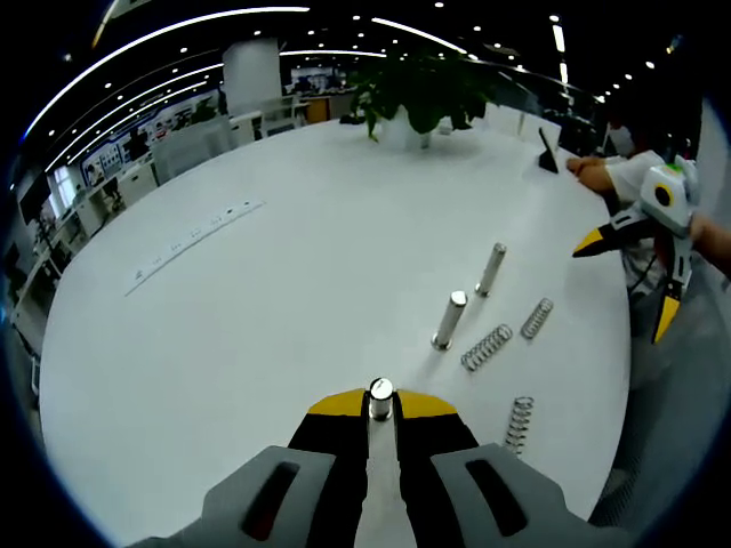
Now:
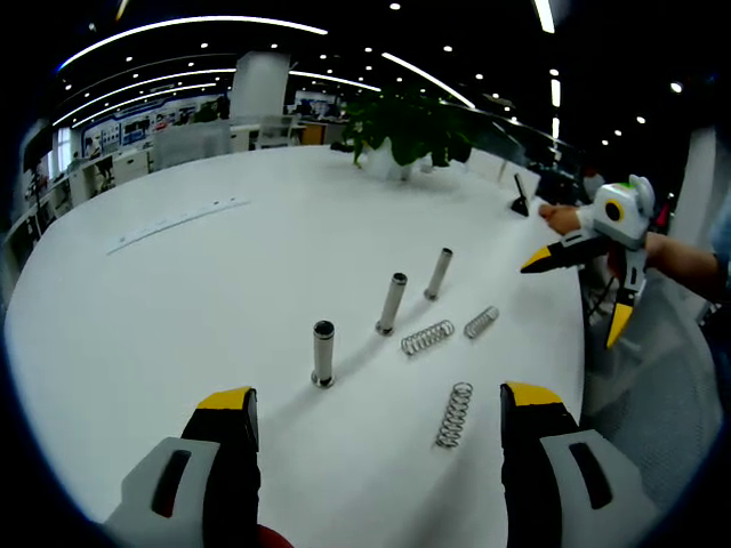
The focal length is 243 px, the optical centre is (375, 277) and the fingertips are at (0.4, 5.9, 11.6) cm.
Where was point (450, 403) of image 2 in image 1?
[512, 419]
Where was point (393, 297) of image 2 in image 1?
[451, 316]
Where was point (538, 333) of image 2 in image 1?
[591, 322]
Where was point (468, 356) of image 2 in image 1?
[528, 361]
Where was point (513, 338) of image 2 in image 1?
[569, 332]
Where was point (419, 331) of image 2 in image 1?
[478, 343]
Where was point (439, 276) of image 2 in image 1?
[491, 274]
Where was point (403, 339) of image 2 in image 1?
[463, 355]
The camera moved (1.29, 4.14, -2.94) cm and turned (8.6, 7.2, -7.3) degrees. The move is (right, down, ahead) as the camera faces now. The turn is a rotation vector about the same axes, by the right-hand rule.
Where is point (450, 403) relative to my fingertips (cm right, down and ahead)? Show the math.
Same point in image 1: (512, 419)
Lens distortion: too large to triangulate
Estimated depth ≈ 16.2 cm
Right of the camera ≈ 5.8 cm
Down from the camera ≈ 9.7 cm
From the fingertips = (right, down, depth) - fingertips = (5.8, 9.7, 16.2) - (0.4, 5.9, 11.6) = (5.4, 3.8, 4.6) cm
Would closing now pinch that exact spot? no
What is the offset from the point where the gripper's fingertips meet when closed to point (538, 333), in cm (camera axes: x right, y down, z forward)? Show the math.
Same point in image 1: (591, 322)
Lens distortion: too large to triangulate
Estimated depth ≈ 24.1 cm
Right of the camera ≈ 19.8 cm
Down from the camera ≈ 6.9 cm
From the fingertips = (right, down, depth) - fingertips = (19.8, 6.9, 24.1) - (0.4, 5.9, 11.6) = (19.4, 1.0, 12.5) cm
Would closing now pinch that exact spot? no
